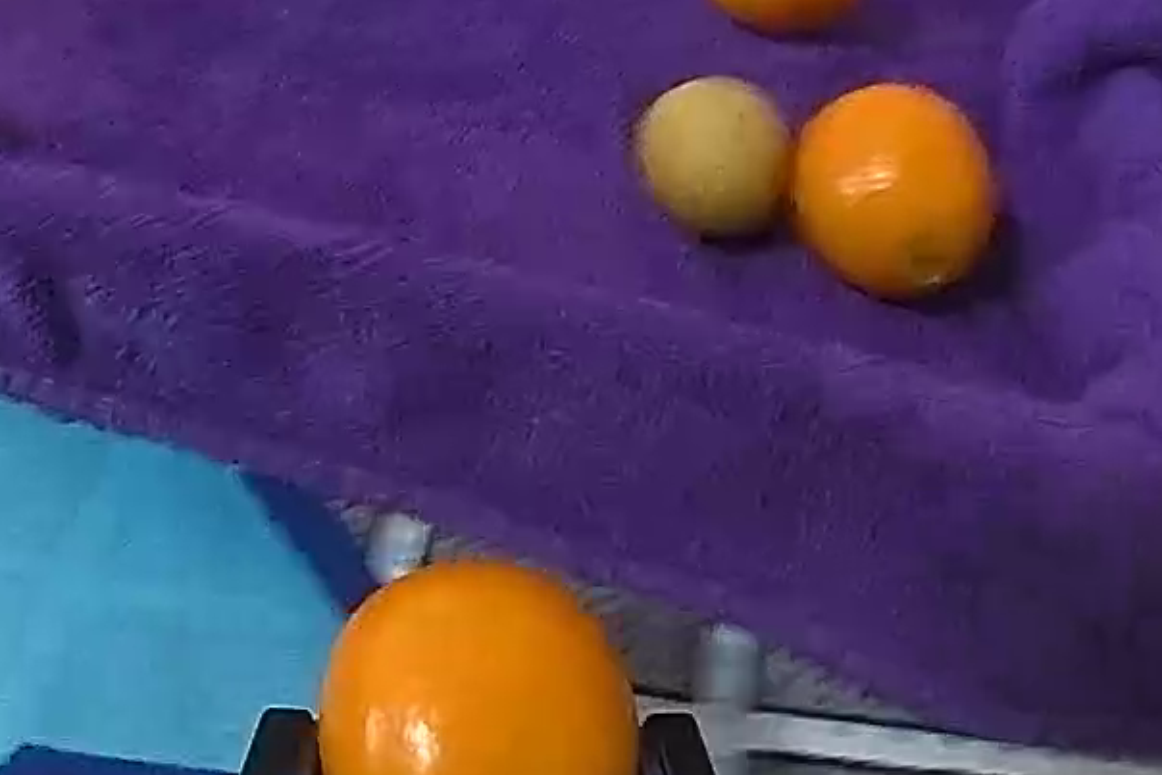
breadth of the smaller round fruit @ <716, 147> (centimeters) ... 2.4
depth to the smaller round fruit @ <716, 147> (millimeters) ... 171
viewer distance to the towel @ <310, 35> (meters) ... 0.220
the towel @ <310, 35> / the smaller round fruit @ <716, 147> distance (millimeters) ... 92
